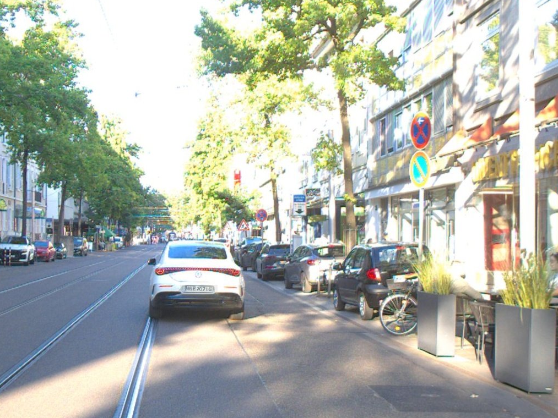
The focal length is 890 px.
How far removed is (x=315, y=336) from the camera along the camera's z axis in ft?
47.9

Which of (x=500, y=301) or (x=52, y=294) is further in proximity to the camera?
(x=52, y=294)

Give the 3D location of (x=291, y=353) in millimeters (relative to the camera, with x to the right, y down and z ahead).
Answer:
(159, 1868, 12079)

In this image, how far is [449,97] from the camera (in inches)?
1137

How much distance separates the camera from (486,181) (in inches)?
999

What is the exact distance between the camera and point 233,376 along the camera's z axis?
967 centimetres

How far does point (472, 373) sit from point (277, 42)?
46.4ft

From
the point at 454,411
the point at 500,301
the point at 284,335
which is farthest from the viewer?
the point at 284,335

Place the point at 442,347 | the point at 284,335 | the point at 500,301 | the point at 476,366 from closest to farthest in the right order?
the point at 500,301 → the point at 476,366 → the point at 442,347 → the point at 284,335

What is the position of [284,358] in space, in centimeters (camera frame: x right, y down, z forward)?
(7, 185, 1147)

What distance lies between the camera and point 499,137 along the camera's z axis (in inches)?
793

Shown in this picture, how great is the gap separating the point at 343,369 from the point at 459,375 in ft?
4.35

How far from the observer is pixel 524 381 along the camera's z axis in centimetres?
939

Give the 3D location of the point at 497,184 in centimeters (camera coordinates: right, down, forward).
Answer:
(586, -62, 2468)

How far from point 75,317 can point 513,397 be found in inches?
394

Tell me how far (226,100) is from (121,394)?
3169cm

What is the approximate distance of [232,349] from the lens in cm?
1225

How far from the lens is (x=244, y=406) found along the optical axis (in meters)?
8.08

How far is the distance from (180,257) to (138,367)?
5.70 m

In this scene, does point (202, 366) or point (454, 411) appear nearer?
point (454, 411)

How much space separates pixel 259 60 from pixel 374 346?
11.9 metres

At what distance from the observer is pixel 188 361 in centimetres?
1082

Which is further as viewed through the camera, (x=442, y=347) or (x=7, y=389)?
(x=442, y=347)
